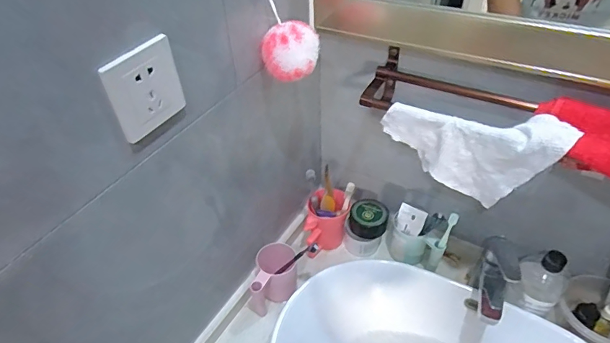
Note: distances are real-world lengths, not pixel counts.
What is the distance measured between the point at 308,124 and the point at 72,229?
1.623 ft

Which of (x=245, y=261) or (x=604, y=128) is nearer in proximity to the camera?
(x=604, y=128)

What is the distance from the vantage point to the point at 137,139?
442 millimetres

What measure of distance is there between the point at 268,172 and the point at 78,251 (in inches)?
14.72

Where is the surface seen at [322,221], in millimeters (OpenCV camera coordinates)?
(34, 104, 831)

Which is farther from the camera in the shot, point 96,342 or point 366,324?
point 366,324

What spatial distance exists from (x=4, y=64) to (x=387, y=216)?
0.676 m

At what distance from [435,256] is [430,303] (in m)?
0.089

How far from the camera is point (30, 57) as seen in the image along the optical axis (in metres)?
0.339

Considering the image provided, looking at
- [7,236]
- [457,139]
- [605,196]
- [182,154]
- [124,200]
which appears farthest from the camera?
[605,196]

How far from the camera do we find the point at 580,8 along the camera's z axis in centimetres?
106.1

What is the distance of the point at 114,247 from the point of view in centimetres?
46.8

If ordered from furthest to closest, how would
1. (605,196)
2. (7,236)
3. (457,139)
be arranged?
(605,196) → (457,139) → (7,236)

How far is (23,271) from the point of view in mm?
373

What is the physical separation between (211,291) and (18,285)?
0.347 metres

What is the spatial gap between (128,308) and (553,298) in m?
0.686

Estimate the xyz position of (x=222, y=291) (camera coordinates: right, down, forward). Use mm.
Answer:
(-151, 221, 726)

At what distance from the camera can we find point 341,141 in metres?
0.868

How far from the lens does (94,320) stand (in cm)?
47.0

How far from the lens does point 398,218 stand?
0.778 meters

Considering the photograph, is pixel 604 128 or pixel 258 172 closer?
pixel 604 128

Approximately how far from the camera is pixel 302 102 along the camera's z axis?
2.461ft

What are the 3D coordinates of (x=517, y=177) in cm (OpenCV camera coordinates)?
(28.7, 1.0, 57.5)
